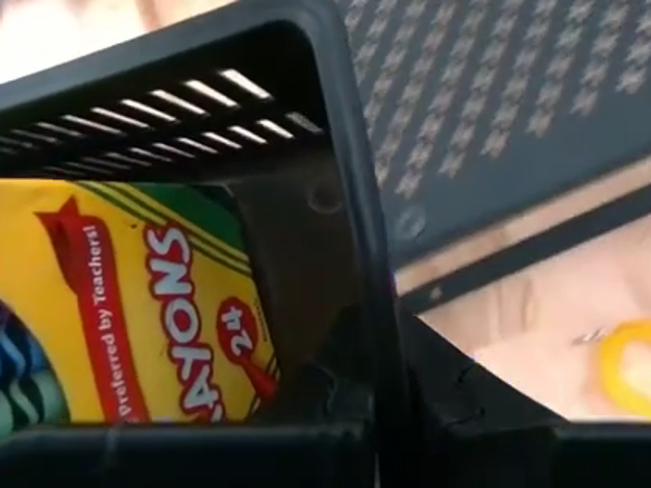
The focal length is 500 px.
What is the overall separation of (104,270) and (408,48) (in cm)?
13.4

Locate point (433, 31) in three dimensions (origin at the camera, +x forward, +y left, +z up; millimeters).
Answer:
(184, -40, 79)

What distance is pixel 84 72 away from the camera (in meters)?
0.09

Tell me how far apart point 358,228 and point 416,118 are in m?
0.12

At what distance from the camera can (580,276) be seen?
0.28 m

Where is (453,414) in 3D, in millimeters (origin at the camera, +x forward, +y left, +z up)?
(61, -15, -21)

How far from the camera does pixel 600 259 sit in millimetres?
275

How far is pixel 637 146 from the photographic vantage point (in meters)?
0.15

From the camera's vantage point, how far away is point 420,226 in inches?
6.55

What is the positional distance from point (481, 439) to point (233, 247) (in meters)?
0.11

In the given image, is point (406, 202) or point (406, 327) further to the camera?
point (406, 202)

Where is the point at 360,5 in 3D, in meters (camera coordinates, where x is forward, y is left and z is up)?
(0.195, -0.014, 0.094)

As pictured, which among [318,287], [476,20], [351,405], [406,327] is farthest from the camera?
[476,20]

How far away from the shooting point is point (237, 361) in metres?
0.14

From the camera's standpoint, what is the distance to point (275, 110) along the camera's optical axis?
119 mm

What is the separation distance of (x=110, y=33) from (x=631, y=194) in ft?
1.33

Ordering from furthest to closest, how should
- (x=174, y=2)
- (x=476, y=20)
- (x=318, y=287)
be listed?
(x=174, y=2) → (x=476, y=20) → (x=318, y=287)

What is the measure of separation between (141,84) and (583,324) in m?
0.26

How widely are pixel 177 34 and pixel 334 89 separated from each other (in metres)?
0.03

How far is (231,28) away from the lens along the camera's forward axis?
0.260ft

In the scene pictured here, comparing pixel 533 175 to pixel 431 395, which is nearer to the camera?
pixel 431 395

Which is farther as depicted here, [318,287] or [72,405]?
[318,287]

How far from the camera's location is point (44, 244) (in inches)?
4.00
